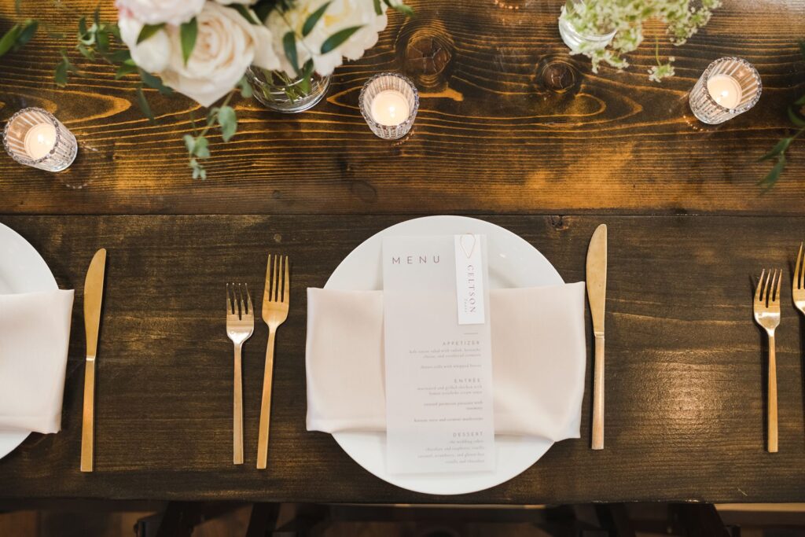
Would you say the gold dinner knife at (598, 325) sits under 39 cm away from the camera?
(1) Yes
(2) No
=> 2
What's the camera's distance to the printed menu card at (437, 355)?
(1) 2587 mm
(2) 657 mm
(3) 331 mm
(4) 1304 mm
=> 2
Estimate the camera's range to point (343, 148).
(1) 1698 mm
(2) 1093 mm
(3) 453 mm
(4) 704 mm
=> 4
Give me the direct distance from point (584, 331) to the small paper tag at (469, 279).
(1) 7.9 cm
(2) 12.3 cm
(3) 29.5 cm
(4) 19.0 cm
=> 2
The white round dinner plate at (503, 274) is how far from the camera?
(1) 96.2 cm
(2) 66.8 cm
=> 2
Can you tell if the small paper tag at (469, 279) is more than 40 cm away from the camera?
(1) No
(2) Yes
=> 2
